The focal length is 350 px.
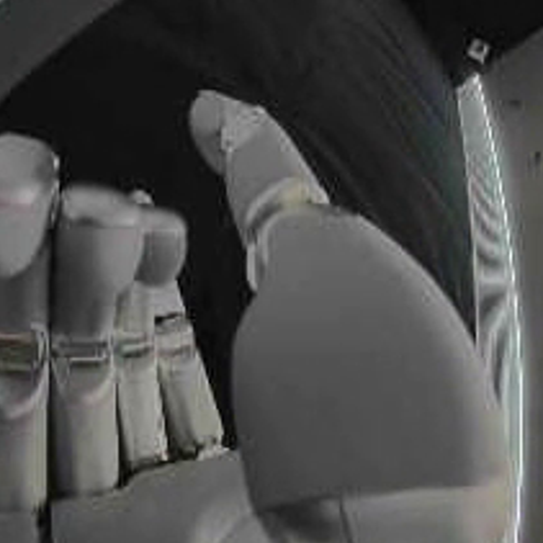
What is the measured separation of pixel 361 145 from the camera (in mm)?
1300

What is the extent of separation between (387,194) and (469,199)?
3.830 feet

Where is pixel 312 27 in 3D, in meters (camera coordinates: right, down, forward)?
(0.189, -0.810, 1.311)

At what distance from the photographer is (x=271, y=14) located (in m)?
1.140

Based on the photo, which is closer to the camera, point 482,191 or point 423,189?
point 423,189

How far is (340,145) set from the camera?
1.203m

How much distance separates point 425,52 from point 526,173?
1119 millimetres

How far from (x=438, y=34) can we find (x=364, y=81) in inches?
77.59

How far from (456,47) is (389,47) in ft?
4.826

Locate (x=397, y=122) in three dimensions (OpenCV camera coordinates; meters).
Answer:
(0.630, -0.577, 1.601)

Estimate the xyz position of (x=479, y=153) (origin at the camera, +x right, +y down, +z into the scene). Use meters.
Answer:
(1.547, -0.672, 2.275)

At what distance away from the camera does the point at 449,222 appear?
5.666 ft

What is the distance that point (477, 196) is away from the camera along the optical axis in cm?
208.1

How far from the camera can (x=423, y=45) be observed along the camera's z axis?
8.106 ft

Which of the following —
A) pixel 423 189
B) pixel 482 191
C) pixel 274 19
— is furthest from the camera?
pixel 482 191

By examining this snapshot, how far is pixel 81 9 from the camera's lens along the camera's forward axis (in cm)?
29.2

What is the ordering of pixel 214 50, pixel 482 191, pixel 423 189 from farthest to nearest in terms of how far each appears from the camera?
1. pixel 482 191
2. pixel 423 189
3. pixel 214 50

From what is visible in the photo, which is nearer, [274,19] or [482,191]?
[274,19]

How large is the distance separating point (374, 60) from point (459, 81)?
1920 mm

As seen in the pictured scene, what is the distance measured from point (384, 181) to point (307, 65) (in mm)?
473

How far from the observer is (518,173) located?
1937 millimetres

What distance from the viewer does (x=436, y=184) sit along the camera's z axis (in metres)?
1.736
